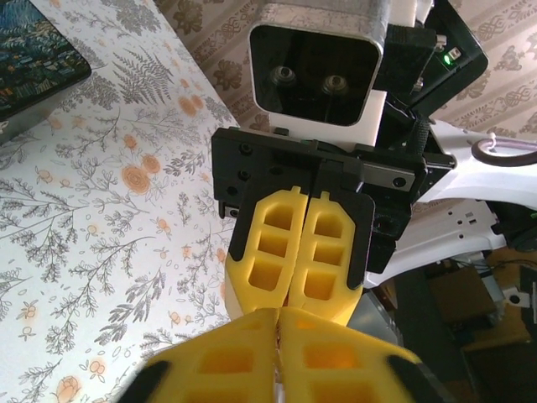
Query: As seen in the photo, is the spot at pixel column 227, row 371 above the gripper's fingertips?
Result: No.
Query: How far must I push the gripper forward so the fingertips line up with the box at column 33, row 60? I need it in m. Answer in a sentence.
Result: The forward offset of the box at column 33, row 60 from the gripper's fingertips along the gripper's pointing direction is 0.216 metres.
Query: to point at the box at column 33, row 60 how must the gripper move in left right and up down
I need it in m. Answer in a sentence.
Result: The sideways and vertical offset from the gripper's axis to the box at column 33, row 60 is 0.196 metres left and 0.061 metres up.
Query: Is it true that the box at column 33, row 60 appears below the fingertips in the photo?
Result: No.
